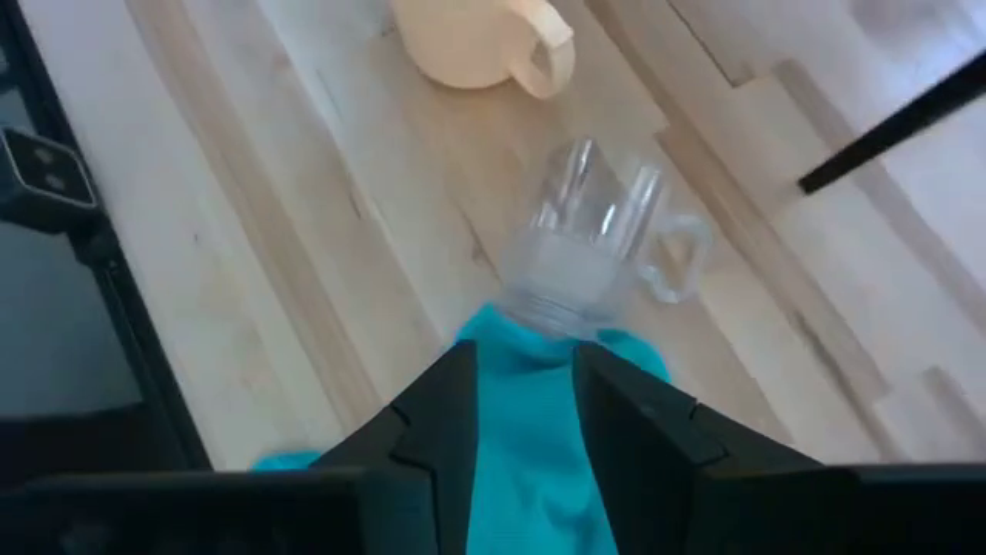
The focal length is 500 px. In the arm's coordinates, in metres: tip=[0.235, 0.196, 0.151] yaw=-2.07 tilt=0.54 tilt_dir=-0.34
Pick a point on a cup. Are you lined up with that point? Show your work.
Cup: pixel (473, 39)
Spot straight below the gripper: (540, 363)
Offset right in the image ≈ -0.030 m
Offset up in the image ≈ 0.156 m
Image right, in the arm's axes = (cos(yaw), sin(yaw)) = (cos(-2.07), sin(-2.07)) = (-0.479, -0.878)
Image up, in the arm's axes = (-sin(yaw), cos(yaw)) = (0.878, -0.479)
Move = offset right × image right + offset up × image up = -0.030 × (-0.479, -0.878) + 0.156 × (0.878, -0.479) = (0.151, -0.048) m
Target = tip + move = (0.235, 0.196) + (0.151, -0.048) = (0.386, 0.148) m
Length of the move = √(0.151² + (-0.048)²) = 0.158 m
Lined up (within 0.02 m)? 0.158 ≥ 0.02, so no
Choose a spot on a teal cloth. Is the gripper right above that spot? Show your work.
Teal cloth: pixel (539, 515)
Spot straight below the gripper: (540, 363)
Offset right in the image ≈ -0.002 m
Offset up in the image ≈ -0.068 m
Image right, in the arm's axes = (cos(yaw), sin(yaw)) = (cos(-2.07), sin(-2.07)) = (-0.479, -0.878)
Image up, in the arm's axes = (-sin(yaw), cos(yaw)) = (0.878, -0.479)
Move = offset right × image right + offset up × image up = -0.002 × (-0.479, -0.878) + (-0.068) × (0.878, -0.479) = (-0.059, 0.034) m
Target = tip + move = (0.235, 0.196) + (-0.059, 0.034) = (0.176, 0.230) m
Length of the move = √((-0.059)² + 0.034²) = 0.068 m
Lined up (within 0.02 m)? 0.068 ≥ 0.02, so no
